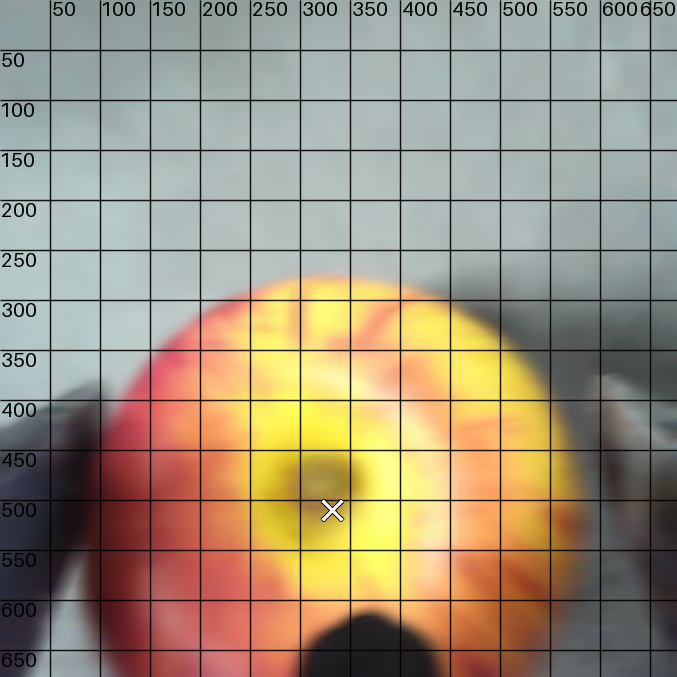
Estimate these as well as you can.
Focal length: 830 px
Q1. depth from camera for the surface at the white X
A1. Close to 92 mm.

